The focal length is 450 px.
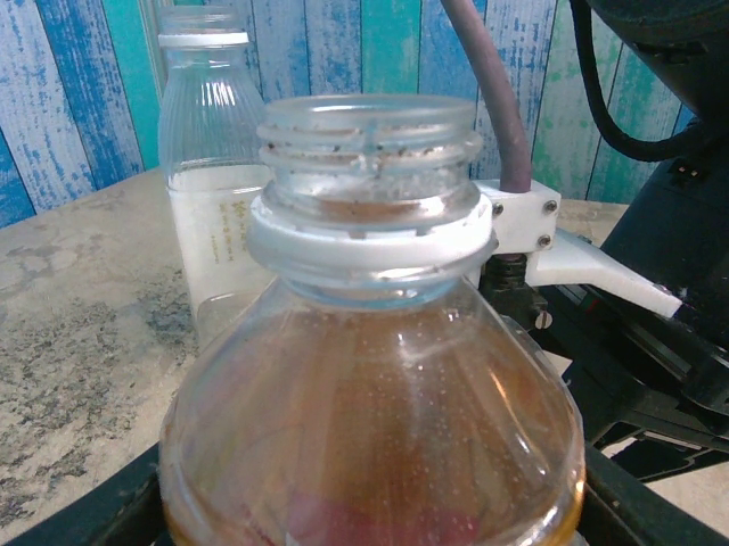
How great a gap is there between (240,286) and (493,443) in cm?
20.6

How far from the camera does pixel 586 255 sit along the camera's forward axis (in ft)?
0.421

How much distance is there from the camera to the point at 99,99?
0.604 m

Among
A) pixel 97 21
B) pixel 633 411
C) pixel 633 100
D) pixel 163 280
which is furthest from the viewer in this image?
pixel 97 21

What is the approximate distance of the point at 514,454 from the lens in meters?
0.064

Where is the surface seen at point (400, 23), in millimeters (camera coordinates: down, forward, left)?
(-329, 580, -44)

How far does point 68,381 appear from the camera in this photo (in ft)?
0.895

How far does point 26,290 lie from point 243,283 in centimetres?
24.6

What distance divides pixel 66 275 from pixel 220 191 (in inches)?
10.34

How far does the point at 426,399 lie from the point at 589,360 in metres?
0.104

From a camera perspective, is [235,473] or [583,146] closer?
[235,473]

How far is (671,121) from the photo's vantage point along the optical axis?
54.6 cm

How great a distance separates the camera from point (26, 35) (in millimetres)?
505

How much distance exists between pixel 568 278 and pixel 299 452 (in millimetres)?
96

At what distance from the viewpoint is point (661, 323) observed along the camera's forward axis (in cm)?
13.2

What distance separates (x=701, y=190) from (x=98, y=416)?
0.980 feet

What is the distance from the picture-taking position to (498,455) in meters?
0.063

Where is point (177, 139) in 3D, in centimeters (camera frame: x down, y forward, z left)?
(-6.4, 21.1, 9.0)

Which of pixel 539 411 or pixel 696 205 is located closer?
pixel 539 411

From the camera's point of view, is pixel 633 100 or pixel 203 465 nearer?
pixel 203 465

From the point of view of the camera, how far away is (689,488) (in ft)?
0.683

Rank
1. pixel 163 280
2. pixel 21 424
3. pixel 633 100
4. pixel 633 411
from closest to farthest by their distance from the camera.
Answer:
pixel 633 411
pixel 21 424
pixel 163 280
pixel 633 100

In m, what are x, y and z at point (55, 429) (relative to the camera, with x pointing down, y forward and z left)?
(0.085, 0.240, 0.170)
